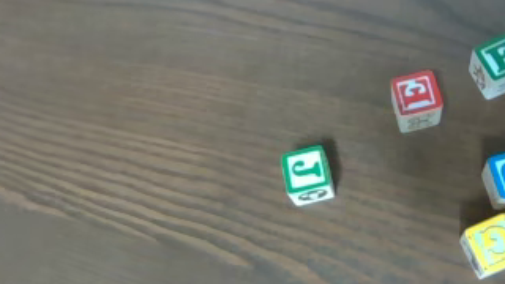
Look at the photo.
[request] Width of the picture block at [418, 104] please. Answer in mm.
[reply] About 32 millimeters.
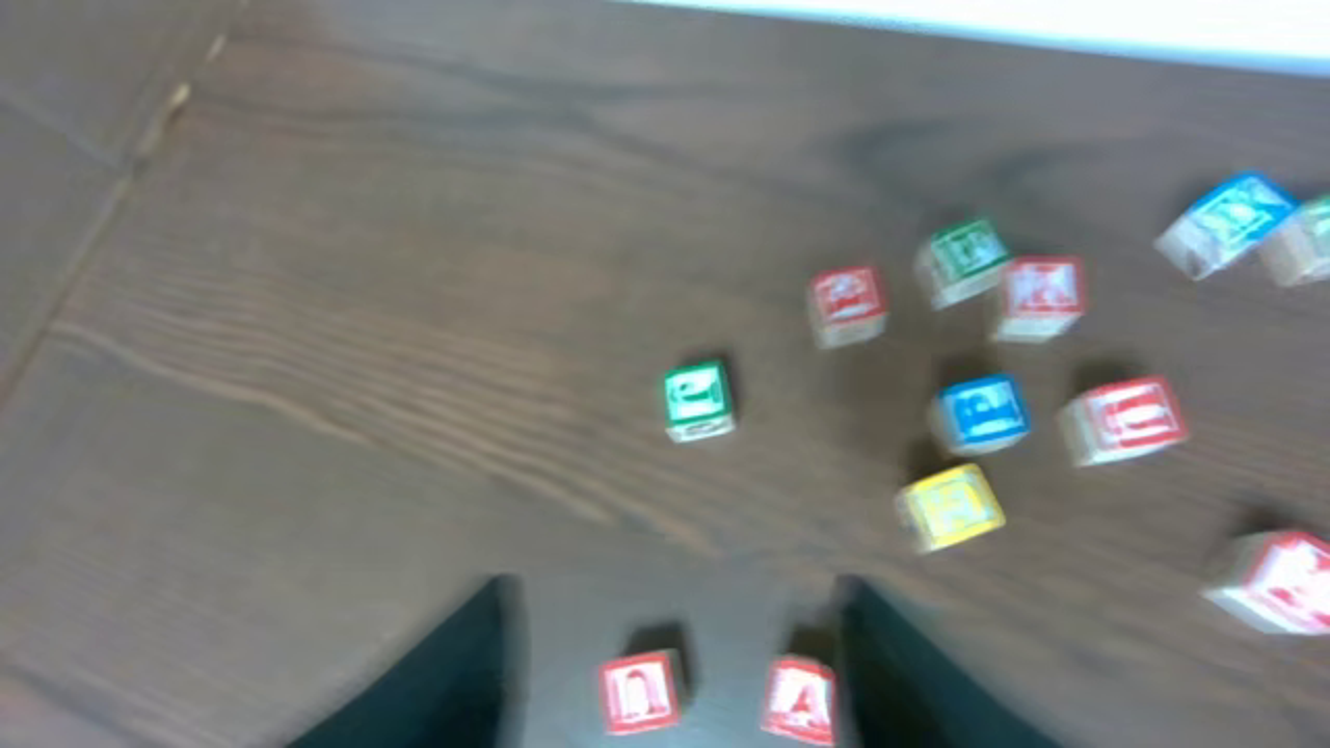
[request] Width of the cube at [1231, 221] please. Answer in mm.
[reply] About 31 millimeters.
